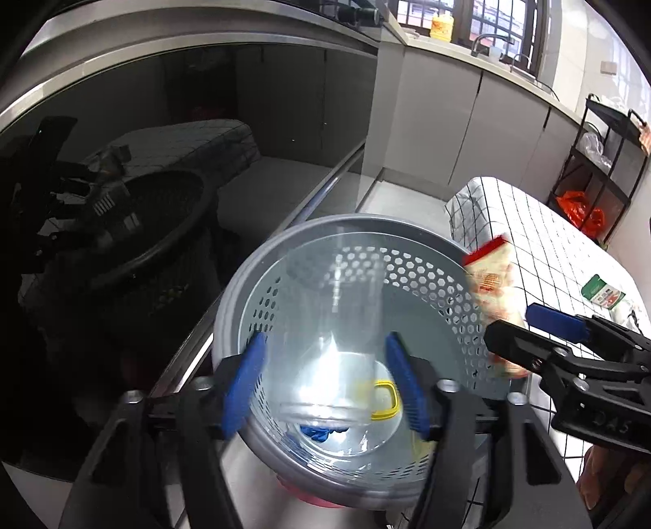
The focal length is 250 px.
Which is more close to camera, the checked cloth at column 529, row 227 or pixel column 198, row 155?
Answer: pixel column 198, row 155
Depth reading at pixel column 240, row 403?
Answer: about 7.3 centimeters
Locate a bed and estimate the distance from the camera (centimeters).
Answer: I can't see the bed here.
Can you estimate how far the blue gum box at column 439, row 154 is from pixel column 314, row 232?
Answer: I can't see the blue gum box here.
